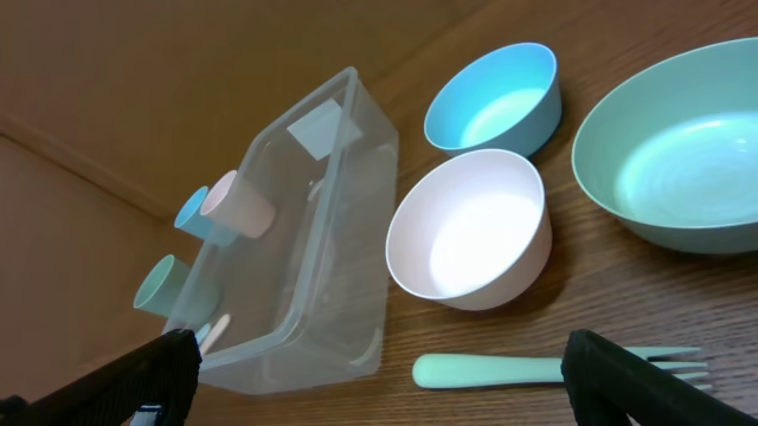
Question: Does shifting the gripper rightward move it toward the light blue fork at 443,370? (yes/no)
Answer: Yes

Question: If the robot picked up the light blue fork at 443,370 and carried it over to the container at 301,277, would it move up or down in the image?
Answer: Up

Question: Looking across the image horizontally, which side of the container at 301,277 are the gripper fingers on?
Answer: Right

